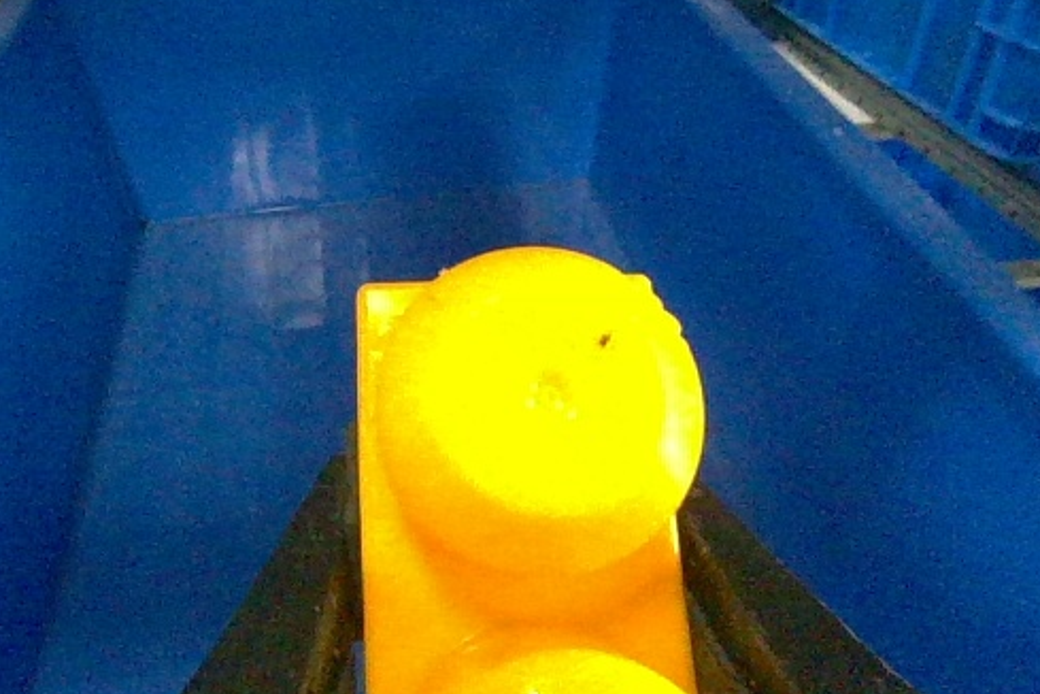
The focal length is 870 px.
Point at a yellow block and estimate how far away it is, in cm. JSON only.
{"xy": [532, 403], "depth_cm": 6.8}
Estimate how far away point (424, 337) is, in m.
0.073
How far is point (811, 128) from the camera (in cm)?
31.1
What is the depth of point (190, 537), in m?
0.394
